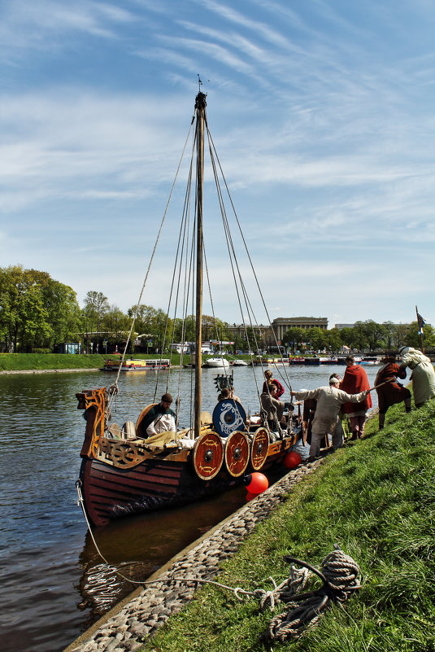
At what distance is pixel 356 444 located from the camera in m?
13.0

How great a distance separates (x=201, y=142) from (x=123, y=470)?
921cm

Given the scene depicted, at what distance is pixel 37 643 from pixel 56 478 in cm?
921

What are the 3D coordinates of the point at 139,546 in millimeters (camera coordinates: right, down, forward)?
(-1563, 4413, 10000)

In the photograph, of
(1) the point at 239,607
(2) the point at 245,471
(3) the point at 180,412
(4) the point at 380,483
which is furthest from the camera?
(3) the point at 180,412

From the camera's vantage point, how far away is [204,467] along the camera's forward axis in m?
11.9

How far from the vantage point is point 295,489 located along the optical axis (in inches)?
404

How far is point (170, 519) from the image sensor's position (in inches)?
449

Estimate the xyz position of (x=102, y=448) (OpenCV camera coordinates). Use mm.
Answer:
(-2414, 2550, 10438)

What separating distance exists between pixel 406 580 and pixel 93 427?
7.26m

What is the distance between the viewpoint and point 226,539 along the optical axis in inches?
318

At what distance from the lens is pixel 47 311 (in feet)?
261

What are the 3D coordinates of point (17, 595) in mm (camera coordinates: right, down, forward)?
(-3217, 4329, 8031)

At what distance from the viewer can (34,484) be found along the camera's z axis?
48.3 ft

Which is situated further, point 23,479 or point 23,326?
point 23,326

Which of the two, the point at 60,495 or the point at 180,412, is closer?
the point at 60,495

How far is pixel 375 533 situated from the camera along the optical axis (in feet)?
18.4

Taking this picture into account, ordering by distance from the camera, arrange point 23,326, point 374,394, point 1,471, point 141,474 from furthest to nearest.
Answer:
point 23,326, point 374,394, point 1,471, point 141,474

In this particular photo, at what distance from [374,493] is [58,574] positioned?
5.80 metres

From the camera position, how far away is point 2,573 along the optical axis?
350 inches

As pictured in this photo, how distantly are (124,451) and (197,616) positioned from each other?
18.1ft

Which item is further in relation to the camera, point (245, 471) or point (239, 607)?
point (245, 471)

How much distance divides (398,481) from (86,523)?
771cm
